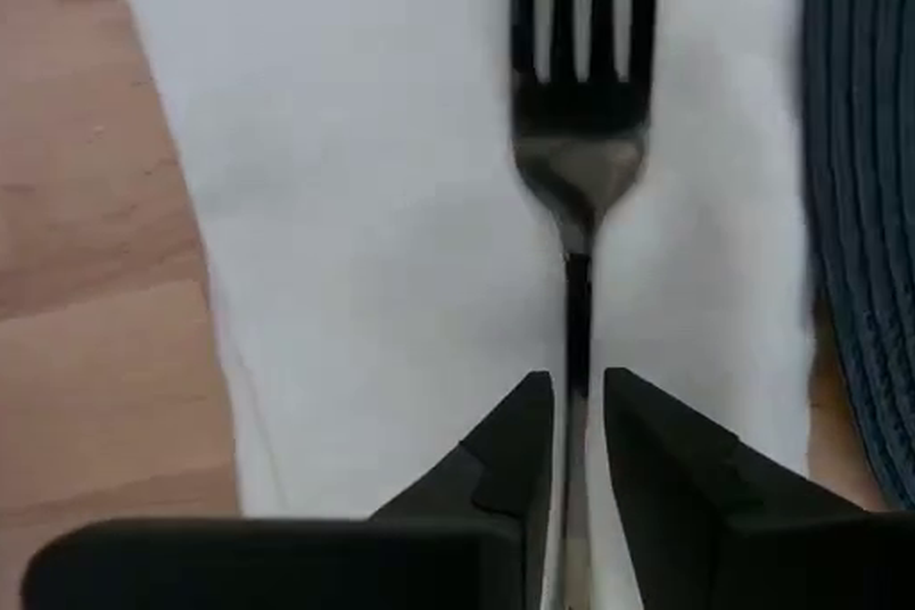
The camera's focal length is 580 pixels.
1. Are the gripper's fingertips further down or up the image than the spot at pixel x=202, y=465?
up
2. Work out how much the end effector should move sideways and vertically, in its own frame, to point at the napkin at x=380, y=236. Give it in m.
0.041 meters left, 0.025 meters up
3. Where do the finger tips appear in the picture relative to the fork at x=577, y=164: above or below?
below
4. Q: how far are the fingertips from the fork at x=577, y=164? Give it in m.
0.046 meters
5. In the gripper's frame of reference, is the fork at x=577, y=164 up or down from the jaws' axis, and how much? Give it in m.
0.040 meters up
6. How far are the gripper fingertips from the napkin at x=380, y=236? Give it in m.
0.052 meters
